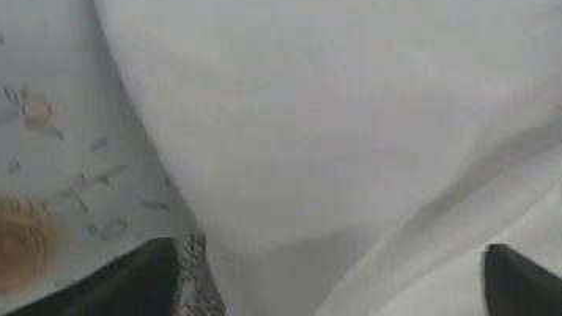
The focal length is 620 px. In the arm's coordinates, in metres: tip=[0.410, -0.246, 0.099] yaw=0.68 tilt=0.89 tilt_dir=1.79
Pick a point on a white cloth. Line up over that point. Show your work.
White cloth: pixel (403, 24)
Going straight down, the gripper lands at: (234, 216)
Offset right in the picture ≈ 0.065 m
Offset up in the picture ≈ 0.068 m
Picture right, in the arm's axes = (cos(yaw), sin(yaw)) = (cos(0.68), sin(0.68)) = (0.778, 0.629)
Picture up, in the arm's axes = (-sin(yaw), cos(yaw)) = (-0.629, 0.778)
Move = offset right × picture right + offset up × picture up = 0.065 × (0.778, 0.629) + 0.068 × (-0.629, 0.778) = (0.008, 0.094) m
Target = tip + move = (0.410, -0.246) + (0.008, 0.094) = (0.418, -0.152) m
Length of the move = √(0.008² + 0.094²) = 0.094 m
Lined up before the move (within 0.02 m)? 0.094 ≥ 0.02, so no
